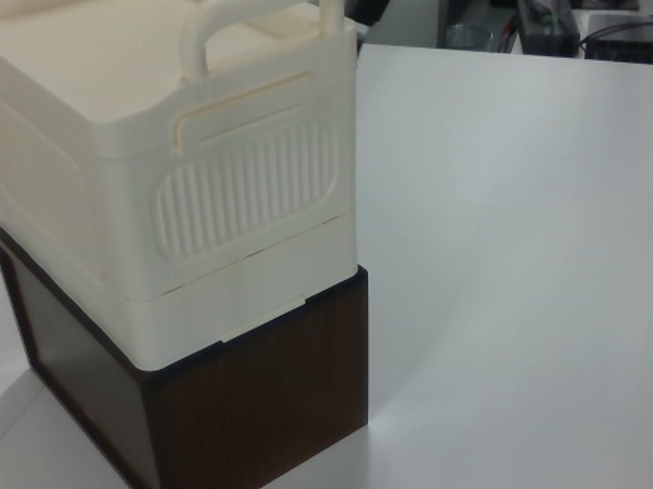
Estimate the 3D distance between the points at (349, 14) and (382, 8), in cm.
4.0
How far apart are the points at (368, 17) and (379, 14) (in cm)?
1.1
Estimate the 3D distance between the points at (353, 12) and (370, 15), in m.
0.015
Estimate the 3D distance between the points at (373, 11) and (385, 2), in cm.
1.7
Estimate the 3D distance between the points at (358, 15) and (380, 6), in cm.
2.5
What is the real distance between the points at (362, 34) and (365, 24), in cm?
1.0
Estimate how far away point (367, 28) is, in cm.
85.6
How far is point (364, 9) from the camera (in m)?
0.827
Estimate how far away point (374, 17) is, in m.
0.831
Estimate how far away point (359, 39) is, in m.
0.852
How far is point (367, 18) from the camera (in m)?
0.836
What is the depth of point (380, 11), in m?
0.823
